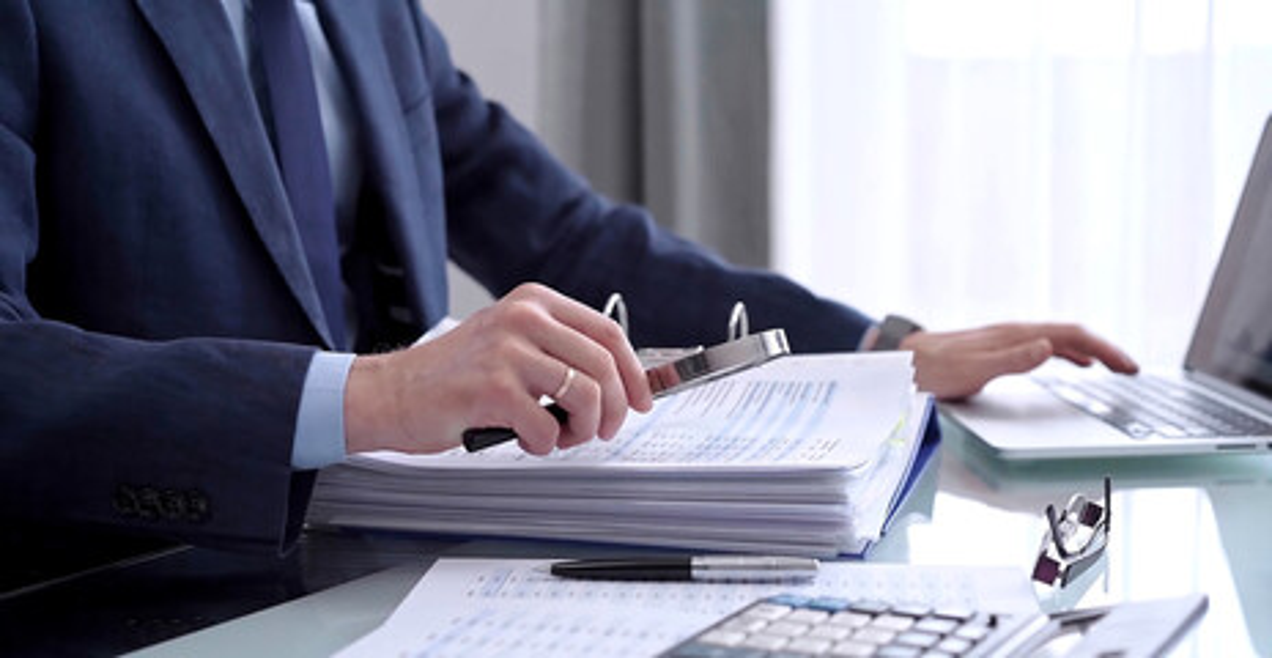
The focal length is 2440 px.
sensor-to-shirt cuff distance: 1.20 metres
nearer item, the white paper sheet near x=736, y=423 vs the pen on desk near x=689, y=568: the pen on desk
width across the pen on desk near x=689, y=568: 0.01 metres
